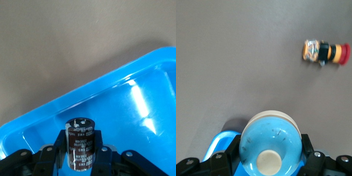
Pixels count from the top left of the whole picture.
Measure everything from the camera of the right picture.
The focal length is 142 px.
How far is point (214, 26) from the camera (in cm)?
25.3
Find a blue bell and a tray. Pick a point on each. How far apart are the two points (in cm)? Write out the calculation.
Blue bell: pixel (271, 140), depth ≈ 11.7 cm
Tray: pixel (221, 140), depth ≈ 26.9 cm
Difference across the image ≈ 12.0 cm
Depth difference = 26.9 − 11.7 = 15.2 cm
Total distance = √(difference across the image² + depth difference²) = √(12.0² + 15.2²) = 19.4 cm
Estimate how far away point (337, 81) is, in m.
0.283
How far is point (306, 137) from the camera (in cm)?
14.4
